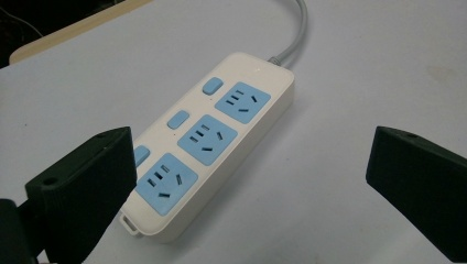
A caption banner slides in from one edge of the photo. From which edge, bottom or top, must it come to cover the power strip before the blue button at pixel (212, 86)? bottom
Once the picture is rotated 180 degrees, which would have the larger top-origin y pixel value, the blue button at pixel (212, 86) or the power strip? the blue button
